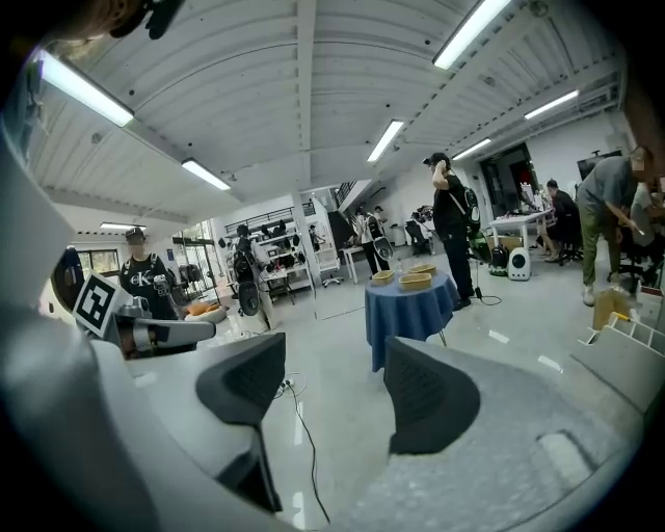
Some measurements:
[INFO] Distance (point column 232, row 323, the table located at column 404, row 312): 10.1 ft
